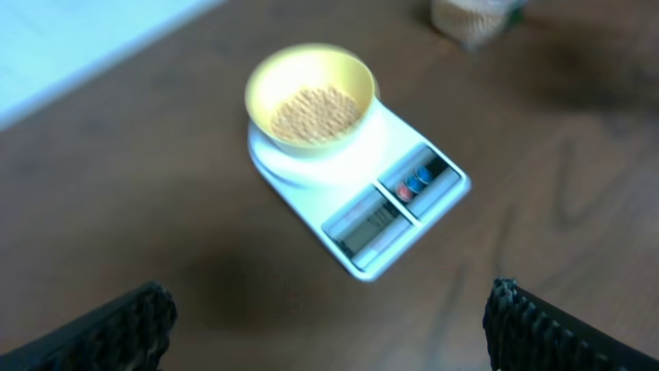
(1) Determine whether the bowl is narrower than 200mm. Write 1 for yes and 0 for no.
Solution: 1
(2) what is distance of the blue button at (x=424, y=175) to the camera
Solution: 330mm
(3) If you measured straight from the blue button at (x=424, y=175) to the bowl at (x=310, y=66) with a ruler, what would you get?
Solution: 161mm
